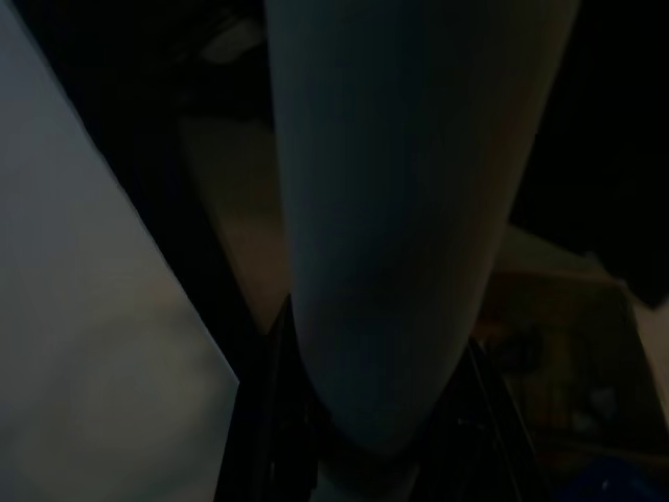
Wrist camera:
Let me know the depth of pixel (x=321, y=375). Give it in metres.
Roughly 0.067 m from the viewpoint.
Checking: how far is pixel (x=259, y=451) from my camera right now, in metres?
0.061 m, roughly.
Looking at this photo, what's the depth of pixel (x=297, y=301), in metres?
0.065 m or so.
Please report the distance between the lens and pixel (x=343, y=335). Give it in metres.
Around 0.061 m.
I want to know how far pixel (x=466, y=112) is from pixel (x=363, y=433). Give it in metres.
It comes to 0.052 m.
